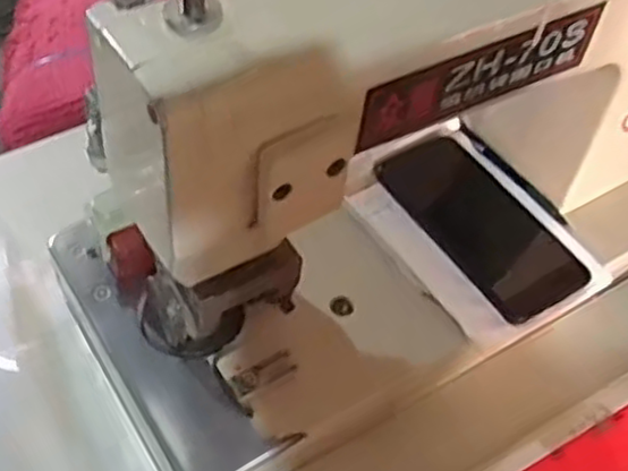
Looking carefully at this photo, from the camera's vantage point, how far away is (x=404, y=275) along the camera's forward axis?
0.575 metres

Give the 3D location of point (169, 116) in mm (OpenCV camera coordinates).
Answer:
(-64, -52, 335)

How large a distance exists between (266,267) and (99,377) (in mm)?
175

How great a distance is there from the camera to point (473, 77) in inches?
17.14

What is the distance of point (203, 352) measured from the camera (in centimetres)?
52.7

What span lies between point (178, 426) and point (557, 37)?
32.1 centimetres

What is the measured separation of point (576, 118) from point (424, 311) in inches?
6.87

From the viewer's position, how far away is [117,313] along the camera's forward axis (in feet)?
1.778

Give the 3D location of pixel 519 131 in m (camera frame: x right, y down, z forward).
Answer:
(0.156, -0.080, 0.627)

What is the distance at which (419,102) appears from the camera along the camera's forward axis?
1.392 feet

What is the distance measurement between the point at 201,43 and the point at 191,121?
40 millimetres

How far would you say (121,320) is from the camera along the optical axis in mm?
538

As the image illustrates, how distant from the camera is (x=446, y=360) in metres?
0.545

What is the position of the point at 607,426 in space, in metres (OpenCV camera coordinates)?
(0.203, 0.135, 0.573)

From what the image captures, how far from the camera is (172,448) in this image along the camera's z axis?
18.91 inches

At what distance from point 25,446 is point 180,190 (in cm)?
24.8

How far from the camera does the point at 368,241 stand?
0.588 m
